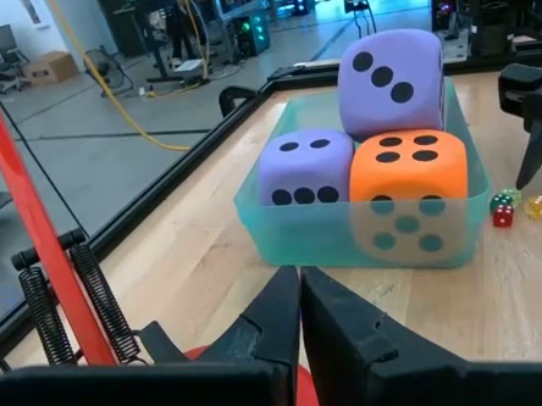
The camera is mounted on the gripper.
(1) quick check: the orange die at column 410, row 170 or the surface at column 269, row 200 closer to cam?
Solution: The orange die at column 410, row 170.
